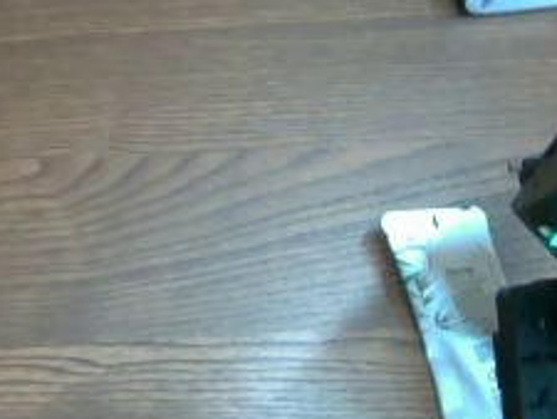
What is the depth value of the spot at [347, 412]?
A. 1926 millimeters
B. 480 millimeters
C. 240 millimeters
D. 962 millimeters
B
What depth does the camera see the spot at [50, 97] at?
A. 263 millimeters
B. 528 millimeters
B
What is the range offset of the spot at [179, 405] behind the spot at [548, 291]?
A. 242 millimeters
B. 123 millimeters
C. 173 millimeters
B
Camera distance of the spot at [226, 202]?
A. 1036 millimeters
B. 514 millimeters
B
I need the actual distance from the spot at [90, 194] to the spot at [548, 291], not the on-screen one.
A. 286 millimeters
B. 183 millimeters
A
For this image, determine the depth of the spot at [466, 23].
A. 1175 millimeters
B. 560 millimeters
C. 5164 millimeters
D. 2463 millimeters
B
